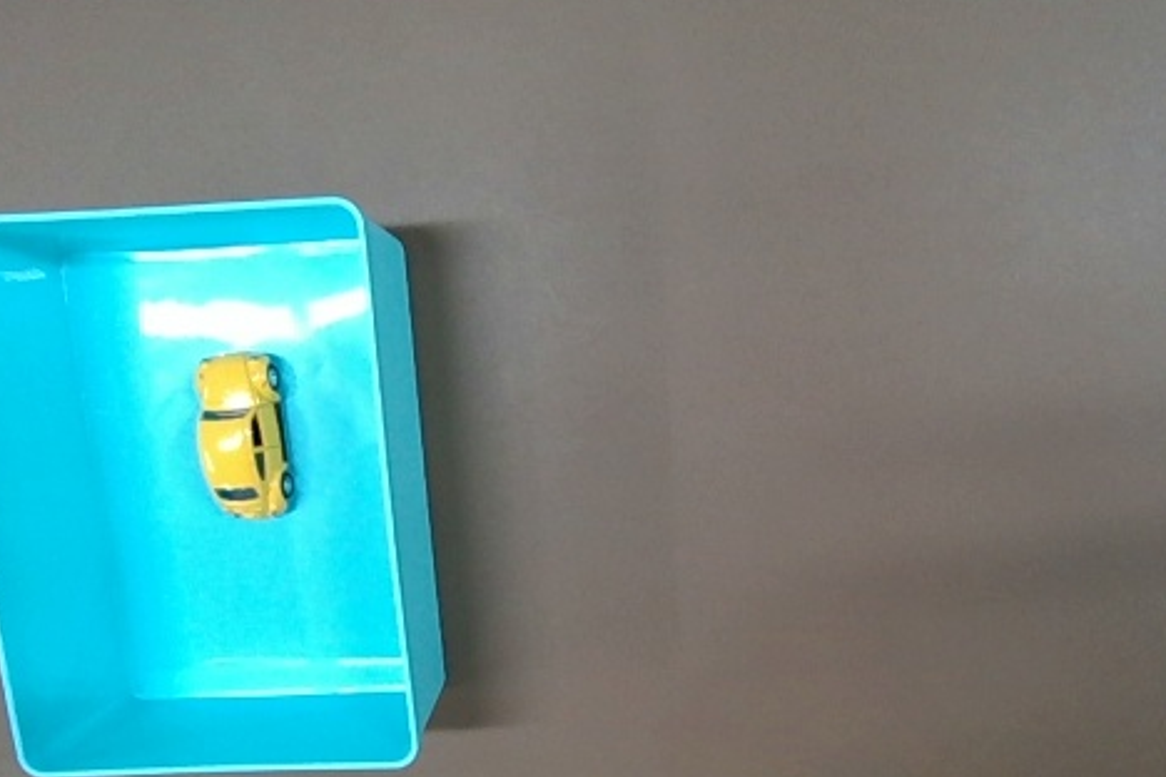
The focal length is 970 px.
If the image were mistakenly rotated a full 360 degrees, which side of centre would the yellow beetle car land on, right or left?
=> left
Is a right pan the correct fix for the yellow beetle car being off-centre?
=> no
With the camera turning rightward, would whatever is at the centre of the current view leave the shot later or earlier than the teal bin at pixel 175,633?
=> later
